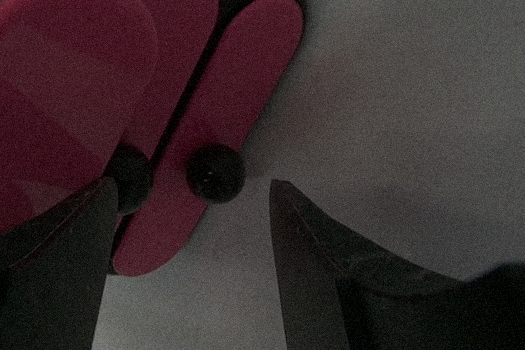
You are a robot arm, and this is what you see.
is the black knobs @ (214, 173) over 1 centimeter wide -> Yep.
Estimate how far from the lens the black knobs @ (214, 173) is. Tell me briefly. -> Around 22.8 centimeters.
